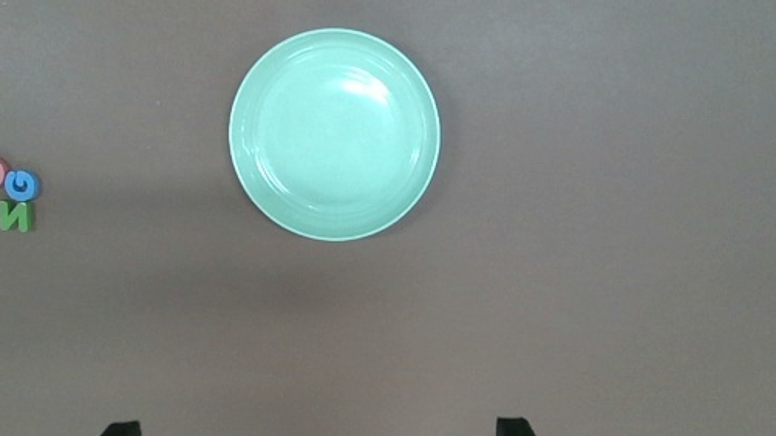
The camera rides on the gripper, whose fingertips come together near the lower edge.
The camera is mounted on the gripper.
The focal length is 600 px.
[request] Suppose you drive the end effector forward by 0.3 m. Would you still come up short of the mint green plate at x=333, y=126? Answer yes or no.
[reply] Yes
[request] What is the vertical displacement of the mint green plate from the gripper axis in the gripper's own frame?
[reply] 0.095 m up
